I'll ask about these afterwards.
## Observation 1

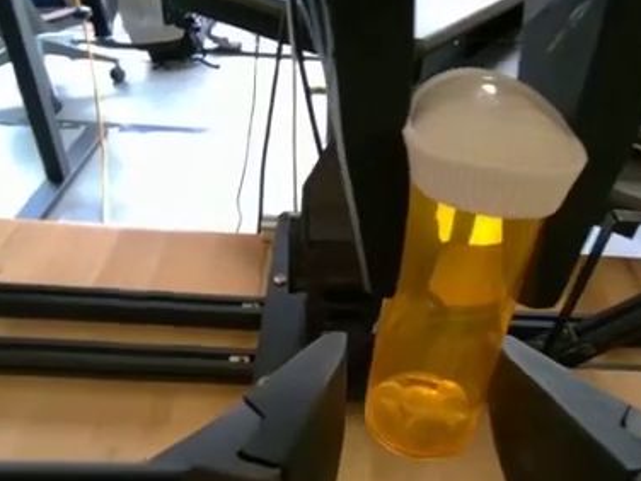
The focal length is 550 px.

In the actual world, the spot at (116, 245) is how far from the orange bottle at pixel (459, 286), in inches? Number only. 18.8
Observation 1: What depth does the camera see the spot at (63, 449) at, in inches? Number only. 14.3
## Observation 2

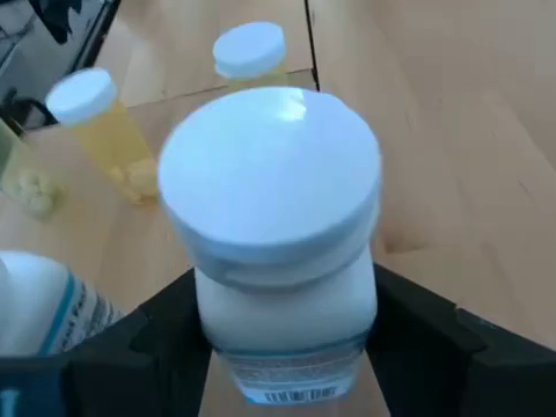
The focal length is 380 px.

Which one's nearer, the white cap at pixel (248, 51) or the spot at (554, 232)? white cap at pixel (248, 51)
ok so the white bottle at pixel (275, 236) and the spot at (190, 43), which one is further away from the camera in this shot spot at (190, 43)
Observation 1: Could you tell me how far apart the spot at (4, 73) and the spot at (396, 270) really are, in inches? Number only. 122.7
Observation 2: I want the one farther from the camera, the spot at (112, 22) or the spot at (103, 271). spot at (112, 22)
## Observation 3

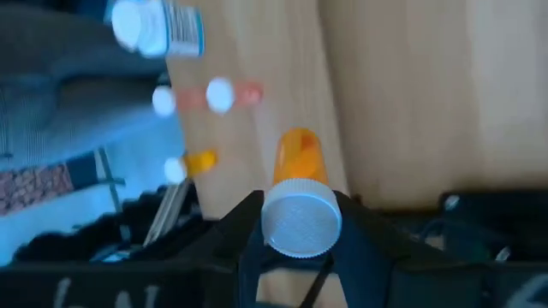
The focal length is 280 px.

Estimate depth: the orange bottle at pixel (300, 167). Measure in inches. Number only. 4.1
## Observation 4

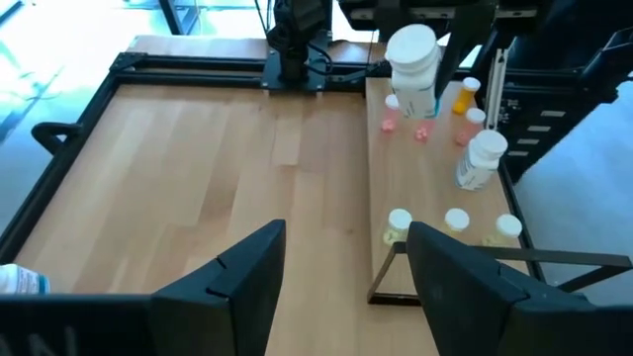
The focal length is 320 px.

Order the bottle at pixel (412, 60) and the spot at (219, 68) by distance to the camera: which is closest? bottle at pixel (412, 60)
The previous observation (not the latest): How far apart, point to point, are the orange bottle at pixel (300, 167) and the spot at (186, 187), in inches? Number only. 11.2
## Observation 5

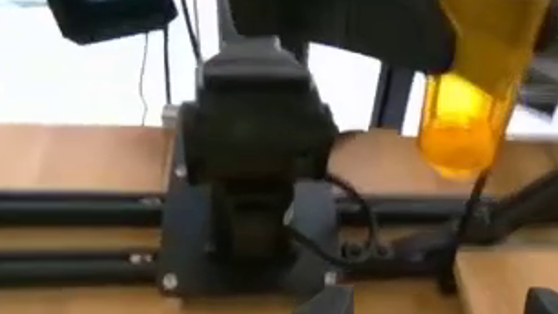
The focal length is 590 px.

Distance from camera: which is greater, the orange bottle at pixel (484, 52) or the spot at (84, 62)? spot at (84, 62)
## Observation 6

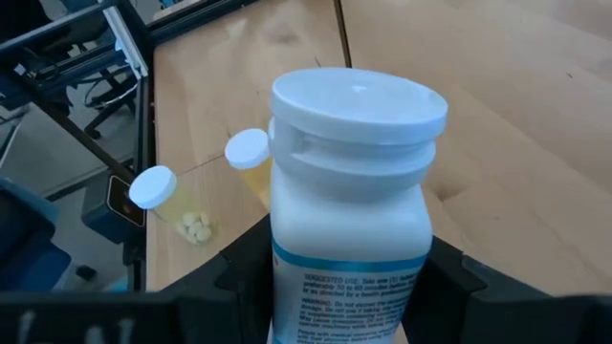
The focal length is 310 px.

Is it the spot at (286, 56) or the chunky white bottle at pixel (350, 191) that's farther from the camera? spot at (286, 56)
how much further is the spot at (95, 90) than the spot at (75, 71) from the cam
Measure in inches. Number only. 64.5
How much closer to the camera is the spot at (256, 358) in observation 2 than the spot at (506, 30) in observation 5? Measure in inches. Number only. 2.2
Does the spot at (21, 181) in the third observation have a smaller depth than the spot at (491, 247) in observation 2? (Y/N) N
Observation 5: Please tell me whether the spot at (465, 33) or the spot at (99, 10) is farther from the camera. spot at (99, 10)
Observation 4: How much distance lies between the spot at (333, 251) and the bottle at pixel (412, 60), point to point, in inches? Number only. 11.5
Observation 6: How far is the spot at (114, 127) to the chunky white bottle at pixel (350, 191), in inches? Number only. 92.4
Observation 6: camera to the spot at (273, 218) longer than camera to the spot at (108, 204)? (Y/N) N
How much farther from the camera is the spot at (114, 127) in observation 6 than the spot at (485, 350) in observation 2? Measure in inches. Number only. 77.1
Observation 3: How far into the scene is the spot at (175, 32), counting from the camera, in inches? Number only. 10.3
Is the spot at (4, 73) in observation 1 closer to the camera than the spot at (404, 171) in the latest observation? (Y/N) N
